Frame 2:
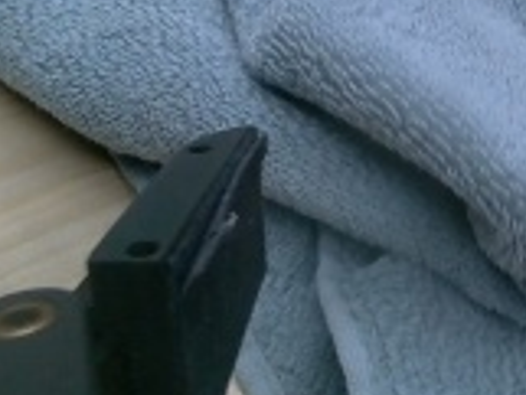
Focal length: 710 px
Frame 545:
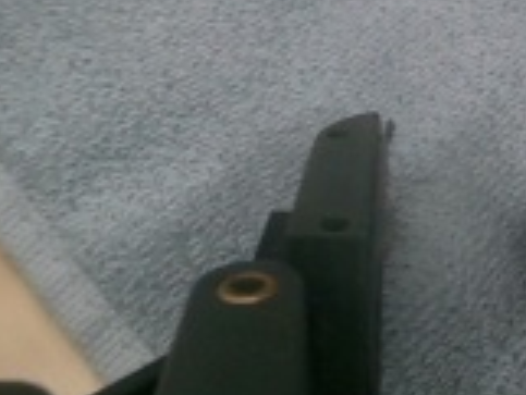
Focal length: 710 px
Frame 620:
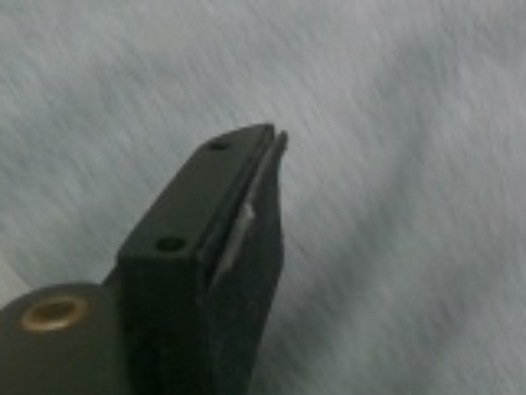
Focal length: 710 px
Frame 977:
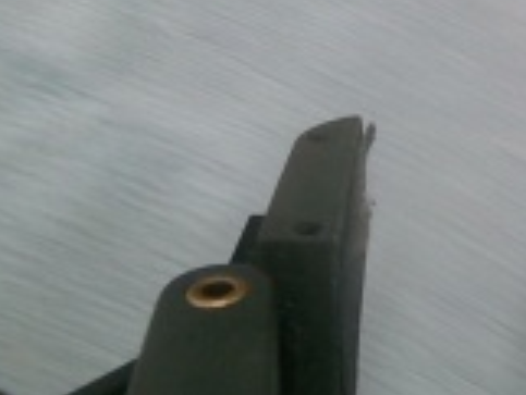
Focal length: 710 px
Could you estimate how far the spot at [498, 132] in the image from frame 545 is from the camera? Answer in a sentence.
It's about 0.137 m away.
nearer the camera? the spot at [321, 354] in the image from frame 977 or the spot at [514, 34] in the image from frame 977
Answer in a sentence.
It looks like the spot at [321, 354] in the image from frame 977 is nearer.
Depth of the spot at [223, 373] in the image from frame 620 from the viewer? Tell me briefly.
Somewhere near 0.079 m.
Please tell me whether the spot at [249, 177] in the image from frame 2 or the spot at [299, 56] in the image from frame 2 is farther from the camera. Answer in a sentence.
That's the spot at [299, 56] in the image from frame 2.
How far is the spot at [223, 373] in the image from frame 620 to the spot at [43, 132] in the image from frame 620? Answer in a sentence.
My estimate is 0.075 m.
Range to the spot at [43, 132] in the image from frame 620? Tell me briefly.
0.138 m.
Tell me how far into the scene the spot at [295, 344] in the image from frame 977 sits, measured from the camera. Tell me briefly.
Roughly 0.077 m from the viewpoint.
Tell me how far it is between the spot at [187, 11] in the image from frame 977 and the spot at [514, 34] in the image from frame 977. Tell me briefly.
~0.124 m
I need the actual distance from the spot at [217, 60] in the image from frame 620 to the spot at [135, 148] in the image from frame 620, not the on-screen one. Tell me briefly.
About 0.027 m.
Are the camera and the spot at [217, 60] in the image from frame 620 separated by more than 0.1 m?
yes
